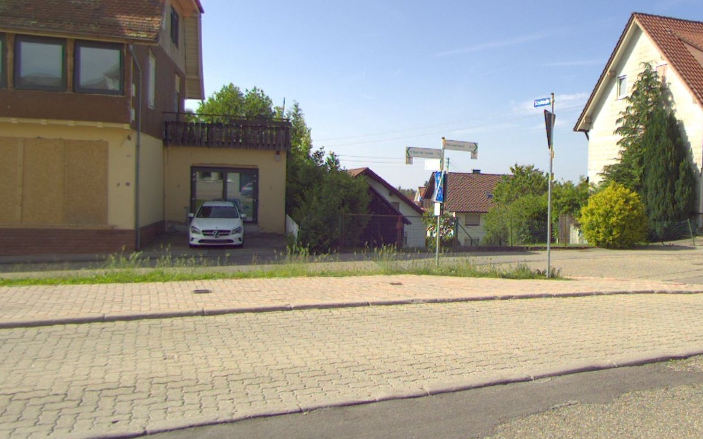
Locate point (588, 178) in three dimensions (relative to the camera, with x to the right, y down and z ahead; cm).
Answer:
(1338, -220, 3148)

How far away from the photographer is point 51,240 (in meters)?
20.1

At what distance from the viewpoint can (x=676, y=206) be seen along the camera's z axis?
25.2 meters

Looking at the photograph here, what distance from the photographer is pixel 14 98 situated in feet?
63.0

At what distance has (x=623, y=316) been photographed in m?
7.34

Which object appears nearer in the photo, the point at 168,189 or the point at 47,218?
the point at 47,218

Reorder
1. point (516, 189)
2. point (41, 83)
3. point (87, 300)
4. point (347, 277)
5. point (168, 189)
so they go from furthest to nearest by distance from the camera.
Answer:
point (516, 189)
point (168, 189)
point (41, 83)
point (347, 277)
point (87, 300)

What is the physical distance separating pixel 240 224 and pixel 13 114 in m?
7.44

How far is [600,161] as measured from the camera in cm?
3230

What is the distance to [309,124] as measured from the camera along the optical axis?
41.5 metres

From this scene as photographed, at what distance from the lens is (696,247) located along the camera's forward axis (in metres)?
20.4

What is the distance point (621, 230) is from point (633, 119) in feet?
30.2

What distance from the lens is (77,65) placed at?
1941 cm

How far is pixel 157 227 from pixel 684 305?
2015cm

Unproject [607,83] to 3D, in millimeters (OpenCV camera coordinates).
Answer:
(14688, -7484, 31755)

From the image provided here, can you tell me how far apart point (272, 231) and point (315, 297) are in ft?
58.3

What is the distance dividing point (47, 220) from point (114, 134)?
10.8ft

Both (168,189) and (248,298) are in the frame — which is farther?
(168,189)

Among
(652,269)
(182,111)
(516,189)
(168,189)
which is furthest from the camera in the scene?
(516,189)

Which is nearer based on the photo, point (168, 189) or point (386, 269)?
point (386, 269)

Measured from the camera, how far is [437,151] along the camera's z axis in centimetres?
1231

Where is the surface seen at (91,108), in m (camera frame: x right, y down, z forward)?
(-8.07, -3.38, 19.47)

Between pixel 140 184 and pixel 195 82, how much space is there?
11.1 m
